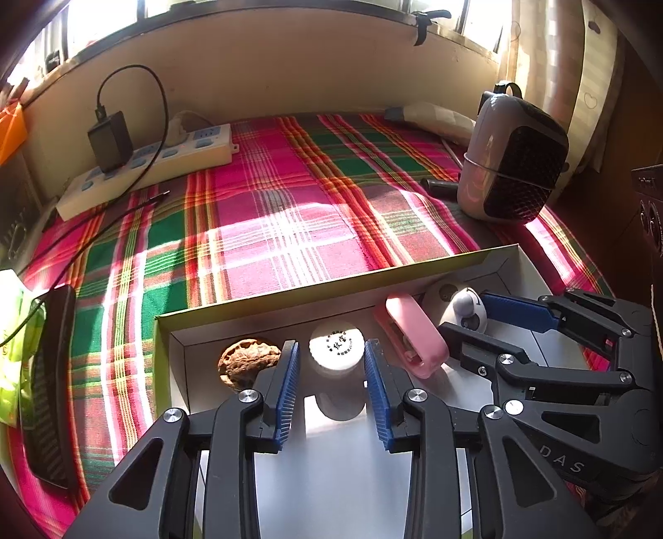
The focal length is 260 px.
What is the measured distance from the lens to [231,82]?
268 mm

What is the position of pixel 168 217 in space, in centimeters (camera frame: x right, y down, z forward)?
(-14.4, -5.7, 18.7)

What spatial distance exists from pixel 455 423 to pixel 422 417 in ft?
0.040

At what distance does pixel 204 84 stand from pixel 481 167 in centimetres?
37.2

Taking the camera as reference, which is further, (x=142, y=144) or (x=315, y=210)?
(x=142, y=144)

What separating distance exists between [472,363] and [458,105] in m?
0.548

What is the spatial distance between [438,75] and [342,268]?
0.468m

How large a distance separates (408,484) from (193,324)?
137 mm

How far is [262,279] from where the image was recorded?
16.0 cm

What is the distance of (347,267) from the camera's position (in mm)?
173

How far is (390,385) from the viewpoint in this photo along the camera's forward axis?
8.3 cm

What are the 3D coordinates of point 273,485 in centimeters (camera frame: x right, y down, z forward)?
(-2.8, 9.8, 9.2)

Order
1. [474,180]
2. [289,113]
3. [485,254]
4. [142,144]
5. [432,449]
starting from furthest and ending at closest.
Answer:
[289,113], [142,144], [474,180], [485,254], [432,449]

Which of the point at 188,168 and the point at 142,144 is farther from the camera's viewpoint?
the point at 142,144

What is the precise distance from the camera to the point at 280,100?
32.2 centimetres

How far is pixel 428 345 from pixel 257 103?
15.69 inches

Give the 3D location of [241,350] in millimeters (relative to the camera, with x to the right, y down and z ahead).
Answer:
(-40, 30, 106)

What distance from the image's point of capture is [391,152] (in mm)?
292

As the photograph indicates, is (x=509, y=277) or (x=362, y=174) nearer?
(x=509, y=277)

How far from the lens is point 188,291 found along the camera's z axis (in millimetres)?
149

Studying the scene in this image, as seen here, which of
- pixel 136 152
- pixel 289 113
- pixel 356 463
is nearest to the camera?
pixel 356 463

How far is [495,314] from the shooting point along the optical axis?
14.1 cm

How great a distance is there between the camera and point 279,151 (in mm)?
267
